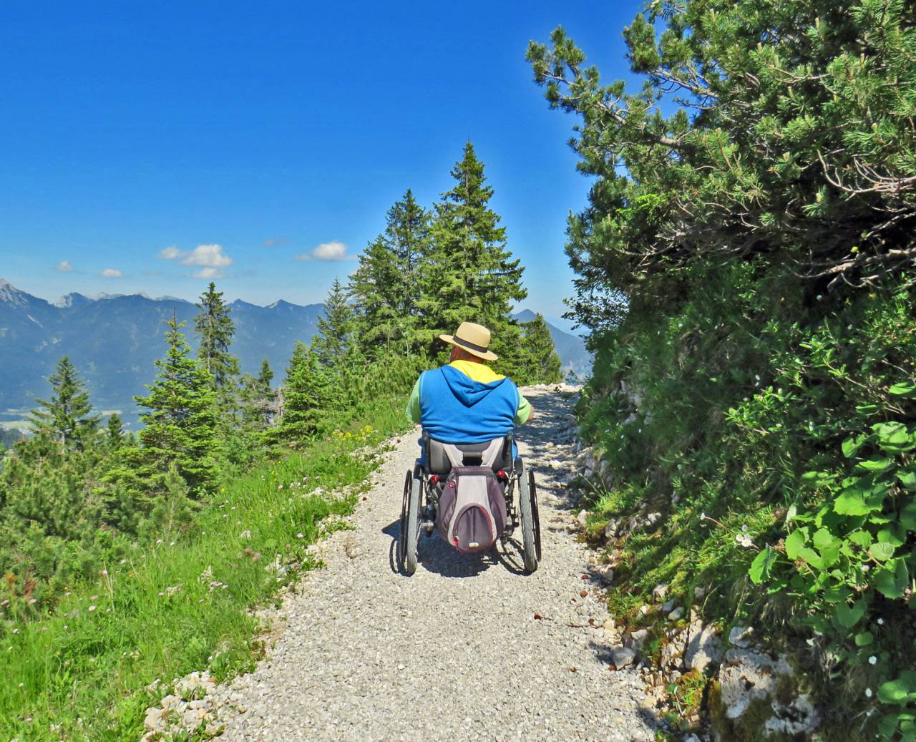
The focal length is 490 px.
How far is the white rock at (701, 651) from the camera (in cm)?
335.2
